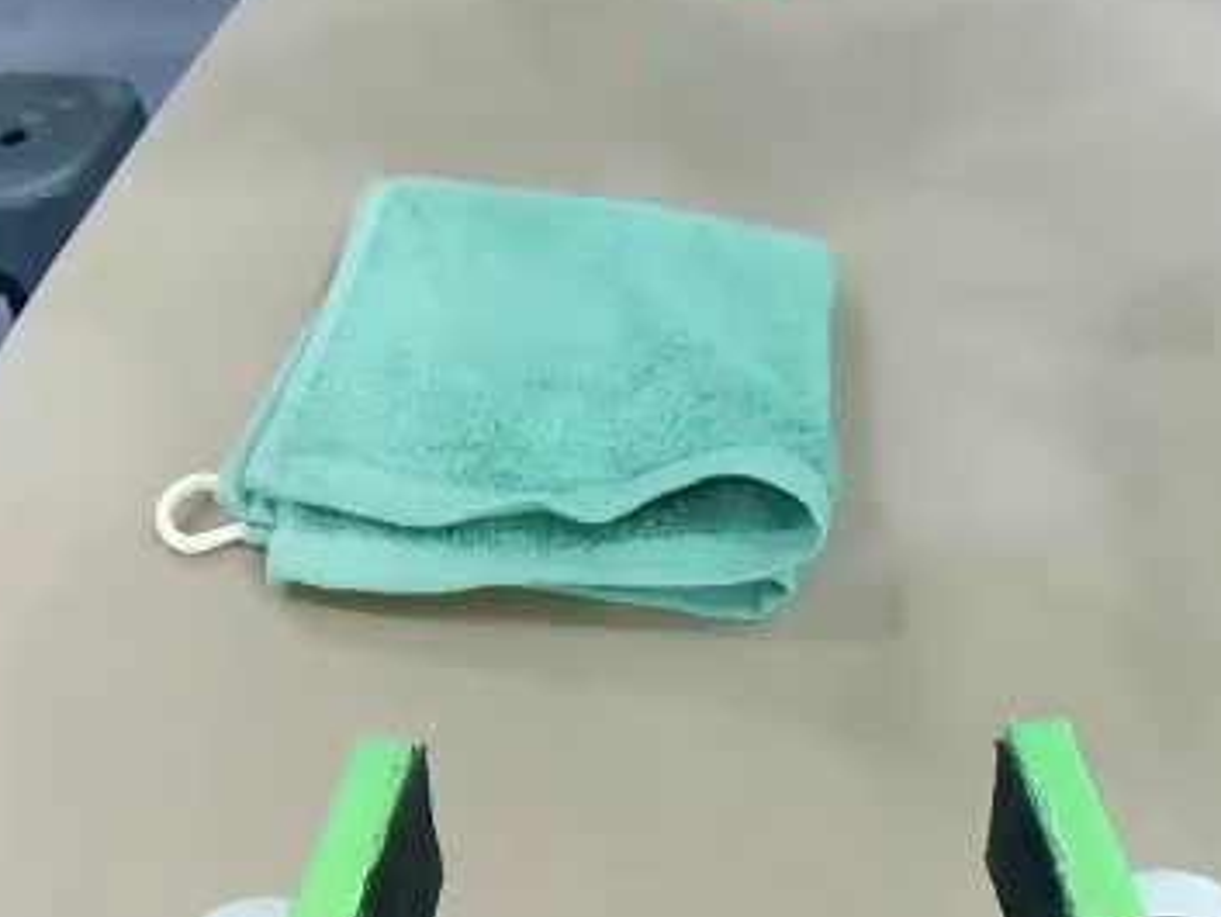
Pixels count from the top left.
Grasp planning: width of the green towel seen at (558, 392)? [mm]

roughly 185 mm

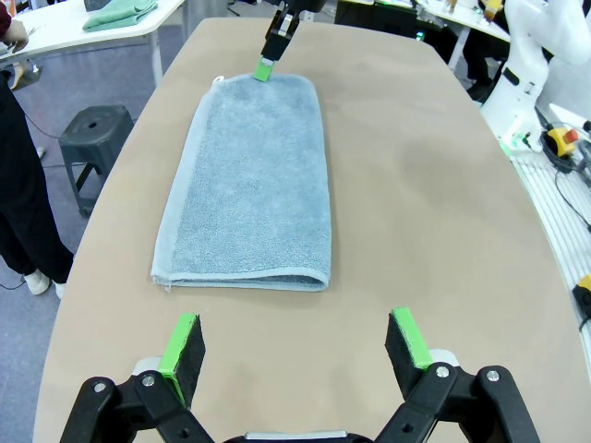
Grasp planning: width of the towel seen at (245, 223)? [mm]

roughly 180 mm

